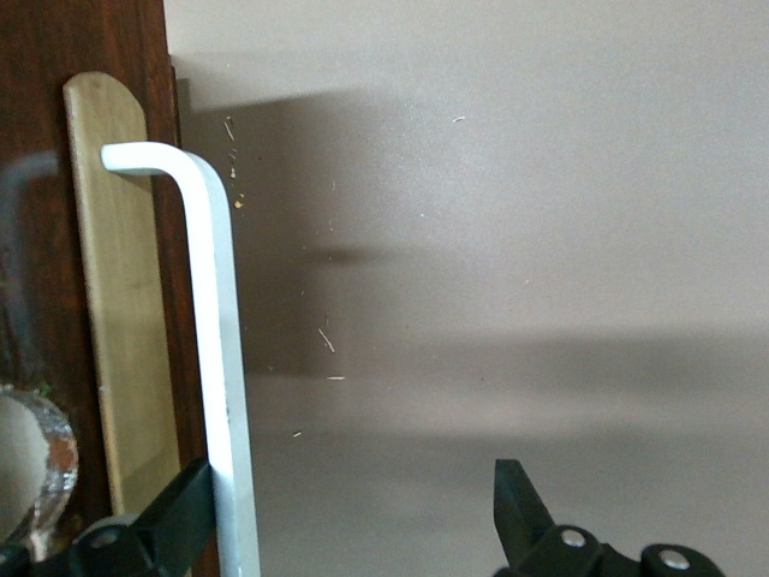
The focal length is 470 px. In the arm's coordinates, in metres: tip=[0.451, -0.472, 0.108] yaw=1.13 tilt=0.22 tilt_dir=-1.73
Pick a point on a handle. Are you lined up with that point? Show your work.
Handle: pixel (221, 362)
Where the gripper would land: (412, 368)
Offset right in the image ~ -0.030 m
Offset up in the image ~ 0.048 m
Image right, in the arm's axes = (cos(yaw), sin(yaw)) = (cos(1.13), sin(1.13)) = (0.427, 0.904)
Image up, in the arm's axes = (-sin(yaw), cos(yaw)) = (-0.904, 0.427)
Move = offset right * image right + offset up * image up = -0.030 * (0.427, 0.904) + 0.048 * (-0.904, 0.427) = (-0.056, -0.007) m
Target = tip + move = (0.451, -0.472) + (-0.056, -0.007) = (0.395, -0.479) m
Distance to move = sqrt((-0.056)**2 + (-0.007)**2) = 0.056 m
Lined up (within 0.02 m)? 0.056 >= 0.02, so no
